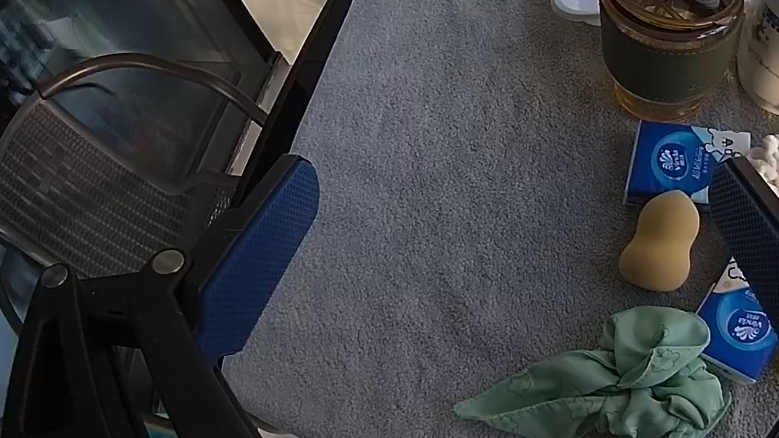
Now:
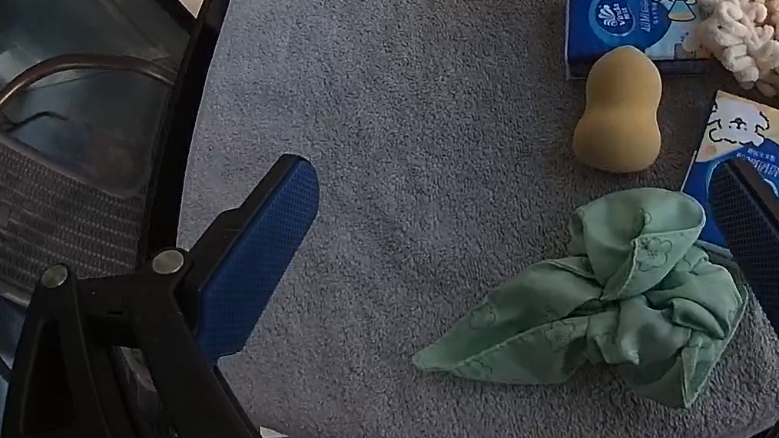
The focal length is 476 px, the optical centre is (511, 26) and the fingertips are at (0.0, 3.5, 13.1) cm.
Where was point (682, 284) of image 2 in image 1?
[681, 385]
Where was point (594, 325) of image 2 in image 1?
[608, 404]
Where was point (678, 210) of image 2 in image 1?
[690, 330]
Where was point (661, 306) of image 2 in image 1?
[662, 398]
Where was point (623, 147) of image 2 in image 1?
[658, 272]
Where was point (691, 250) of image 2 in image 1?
[693, 360]
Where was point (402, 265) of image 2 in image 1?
[460, 332]
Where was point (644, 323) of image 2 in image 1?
[646, 409]
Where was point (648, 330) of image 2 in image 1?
[647, 415]
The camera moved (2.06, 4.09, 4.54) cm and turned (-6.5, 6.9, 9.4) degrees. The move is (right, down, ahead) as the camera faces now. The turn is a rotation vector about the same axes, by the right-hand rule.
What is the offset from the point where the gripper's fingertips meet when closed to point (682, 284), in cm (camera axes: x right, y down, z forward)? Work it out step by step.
Same point in image 1: (681, 385)
Lens distortion: too large to triangulate
Estimated depth: about 14.8 cm
Right of the camera: about 6.3 cm
Down from the camera: about 9.5 cm
From the fingertips = (right, down, depth) - fingertips = (6.3, 9.5, 14.8) - (0.0, 3.5, 13.1) = (6.3, 6.0, 1.7) cm
Between the fingers? no
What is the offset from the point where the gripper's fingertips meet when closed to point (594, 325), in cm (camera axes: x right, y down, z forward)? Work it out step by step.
Same point in image 1: (608, 404)
Lens distortion: too large to triangulate
Estimated depth: about 14.9 cm
Right of the camera: about 3.1 cm
Down from the camera: about 11.1 cm
From the fingertips = (right, down, depth) - fingertips = (3.1, 11.1, 14.9) - (0.0, 3.5, 13.1) = (3.1, 7.6, 1.8) cm
Between the fingers? no
